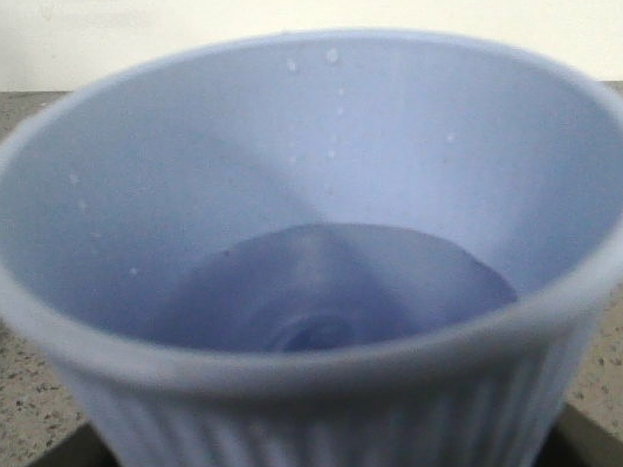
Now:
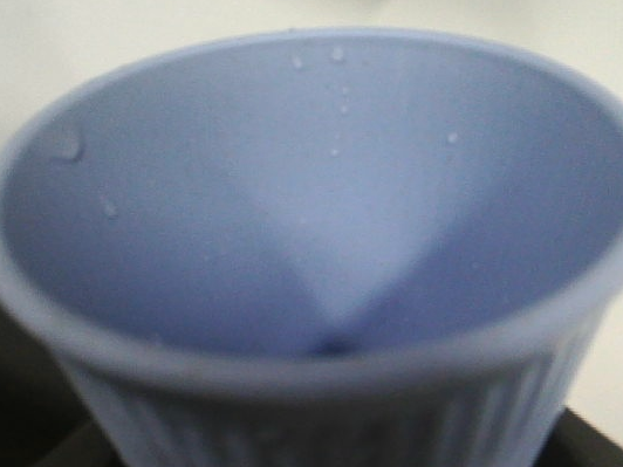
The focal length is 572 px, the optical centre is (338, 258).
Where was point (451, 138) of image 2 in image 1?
moved
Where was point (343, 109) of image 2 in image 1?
moved
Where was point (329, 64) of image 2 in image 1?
moved
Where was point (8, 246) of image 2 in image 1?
moved
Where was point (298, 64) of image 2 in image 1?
moved
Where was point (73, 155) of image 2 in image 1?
moved
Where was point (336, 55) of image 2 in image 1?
moved
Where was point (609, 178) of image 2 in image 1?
moved
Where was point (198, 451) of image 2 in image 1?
on the gripper
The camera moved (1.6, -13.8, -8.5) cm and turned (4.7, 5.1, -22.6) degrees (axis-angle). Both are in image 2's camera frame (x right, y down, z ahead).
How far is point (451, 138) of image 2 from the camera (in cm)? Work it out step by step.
In image 1: it moved, so can't triangulate
Depth: about 10.0 cm
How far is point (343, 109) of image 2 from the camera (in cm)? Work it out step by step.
In image 1: it moved, so can't triangulate
Depth: about 10.5 cm
